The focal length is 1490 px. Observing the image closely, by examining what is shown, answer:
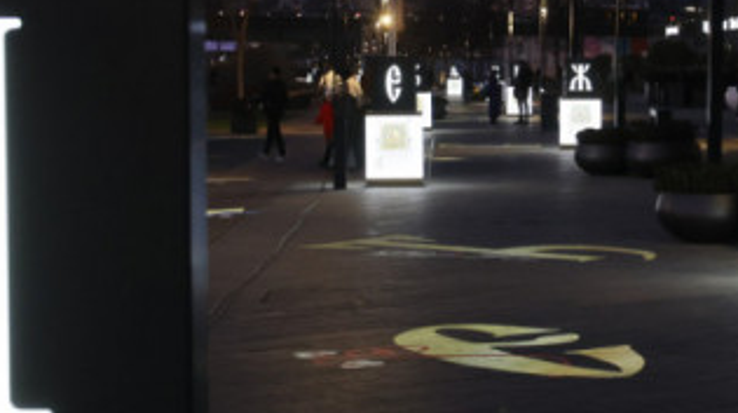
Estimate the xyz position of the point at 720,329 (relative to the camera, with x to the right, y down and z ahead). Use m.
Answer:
(2.33, 0.82, 9.84)

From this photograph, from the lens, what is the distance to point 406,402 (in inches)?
308

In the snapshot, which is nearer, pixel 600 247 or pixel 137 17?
pixel 137 17

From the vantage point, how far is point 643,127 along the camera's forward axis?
24.2 m

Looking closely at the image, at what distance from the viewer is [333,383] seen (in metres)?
8.34

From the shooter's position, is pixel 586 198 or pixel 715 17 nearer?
pixel 715 17

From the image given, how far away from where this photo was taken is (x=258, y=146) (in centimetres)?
3489

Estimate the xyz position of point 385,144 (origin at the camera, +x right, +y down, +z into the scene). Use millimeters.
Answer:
(255, -959, 22958)

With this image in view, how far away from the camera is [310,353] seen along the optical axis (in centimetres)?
928

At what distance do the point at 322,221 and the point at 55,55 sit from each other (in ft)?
51.1

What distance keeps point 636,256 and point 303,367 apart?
19.1 feet

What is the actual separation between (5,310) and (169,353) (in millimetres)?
259

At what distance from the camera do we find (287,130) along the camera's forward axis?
43991 millimetres

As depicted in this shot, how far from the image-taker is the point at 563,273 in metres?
12.7

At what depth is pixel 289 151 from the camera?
33.0m

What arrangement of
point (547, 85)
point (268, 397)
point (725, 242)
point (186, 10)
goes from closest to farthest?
point (186, 10) < point (268, 397) < point (725, 242) < point (547, 85)

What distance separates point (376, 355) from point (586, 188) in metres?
13.1

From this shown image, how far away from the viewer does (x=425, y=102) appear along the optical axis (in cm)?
4332

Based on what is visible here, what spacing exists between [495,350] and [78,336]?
7152 mm

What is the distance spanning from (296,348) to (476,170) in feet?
56.8

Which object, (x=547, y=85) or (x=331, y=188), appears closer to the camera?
(x=331, y=188)

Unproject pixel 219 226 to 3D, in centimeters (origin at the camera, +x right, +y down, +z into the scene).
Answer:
(-172, 23, 1728)

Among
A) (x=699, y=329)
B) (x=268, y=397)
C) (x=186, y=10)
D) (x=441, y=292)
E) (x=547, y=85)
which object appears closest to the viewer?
(x=186, y=10)
